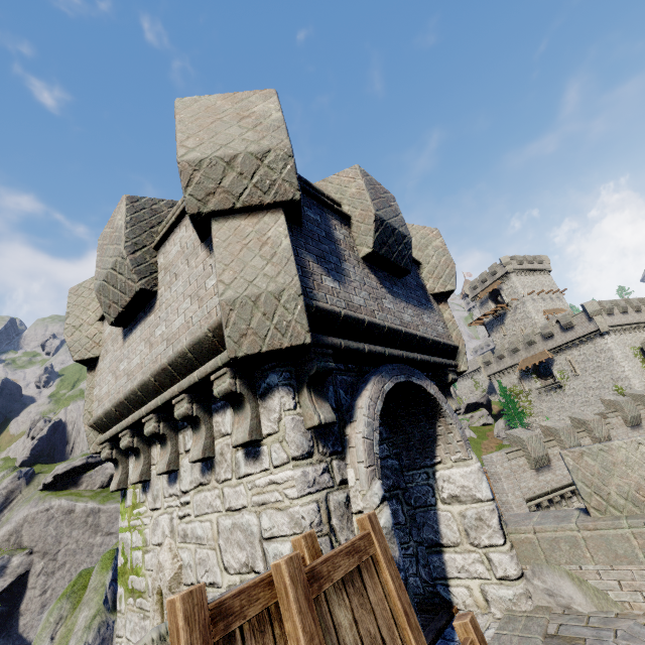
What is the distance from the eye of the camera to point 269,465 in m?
3.45

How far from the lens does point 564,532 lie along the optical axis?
4973mm

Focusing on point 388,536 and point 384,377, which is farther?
point 384,377

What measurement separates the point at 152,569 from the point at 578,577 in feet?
20.7

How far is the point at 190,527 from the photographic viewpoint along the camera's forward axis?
4262 millimetres

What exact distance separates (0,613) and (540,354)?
263 feet

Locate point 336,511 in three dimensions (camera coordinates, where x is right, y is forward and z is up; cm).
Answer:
(14, 338, -198)

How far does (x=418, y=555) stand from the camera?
612 cm

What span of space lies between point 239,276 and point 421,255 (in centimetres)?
552

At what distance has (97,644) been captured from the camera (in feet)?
48.2

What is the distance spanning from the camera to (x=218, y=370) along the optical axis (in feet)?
12.2

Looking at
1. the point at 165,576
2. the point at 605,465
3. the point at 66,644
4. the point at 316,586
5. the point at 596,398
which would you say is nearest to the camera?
the point at 316,586

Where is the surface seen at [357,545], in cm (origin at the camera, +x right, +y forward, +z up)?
(27, 250, -173)

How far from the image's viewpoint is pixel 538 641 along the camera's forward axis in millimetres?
4180

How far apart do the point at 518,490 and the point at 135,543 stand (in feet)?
66.4

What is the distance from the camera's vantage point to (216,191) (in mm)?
3811

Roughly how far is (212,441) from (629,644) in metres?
5.57

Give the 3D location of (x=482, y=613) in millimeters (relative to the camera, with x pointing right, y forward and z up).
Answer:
(2610, 5270, -4751)

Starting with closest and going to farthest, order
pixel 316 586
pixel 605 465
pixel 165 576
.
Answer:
1. pixel 316 586
2. pixel 165 576
3. pixel 605 465

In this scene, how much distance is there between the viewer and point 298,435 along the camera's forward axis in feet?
11.4

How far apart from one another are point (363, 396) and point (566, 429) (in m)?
23.1

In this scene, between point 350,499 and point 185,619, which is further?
point 350,499

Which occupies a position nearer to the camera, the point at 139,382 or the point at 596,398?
the point at 139,382
